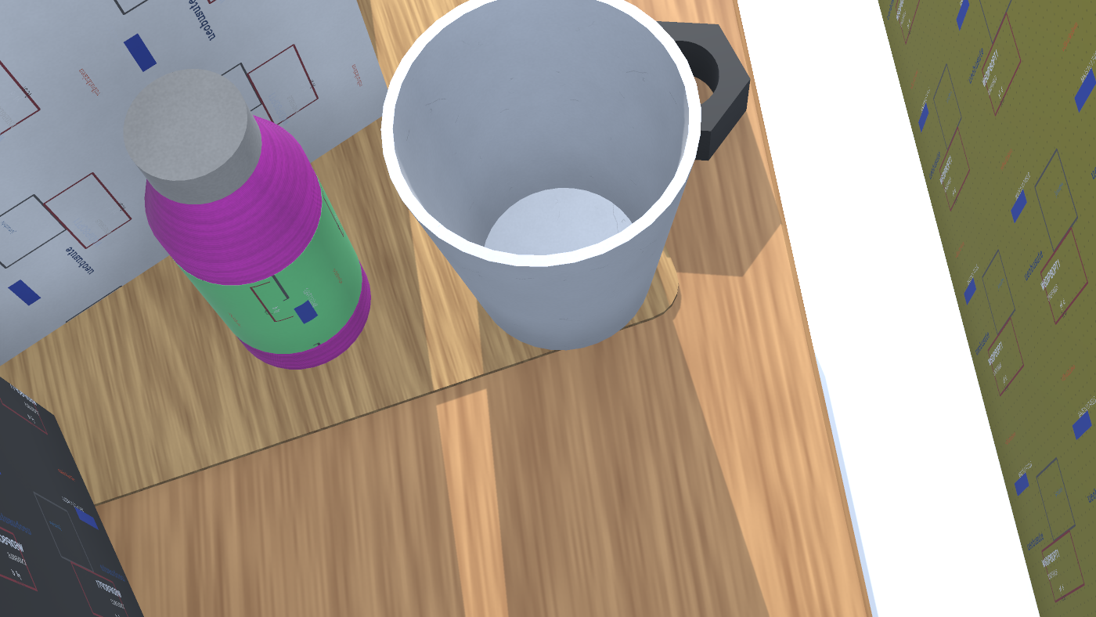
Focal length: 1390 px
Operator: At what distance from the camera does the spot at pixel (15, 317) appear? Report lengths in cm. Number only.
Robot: 42.3
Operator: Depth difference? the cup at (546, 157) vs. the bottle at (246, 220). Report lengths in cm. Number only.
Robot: 8.1
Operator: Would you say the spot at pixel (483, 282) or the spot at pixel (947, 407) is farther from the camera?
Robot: spot at pixel (947, 407)
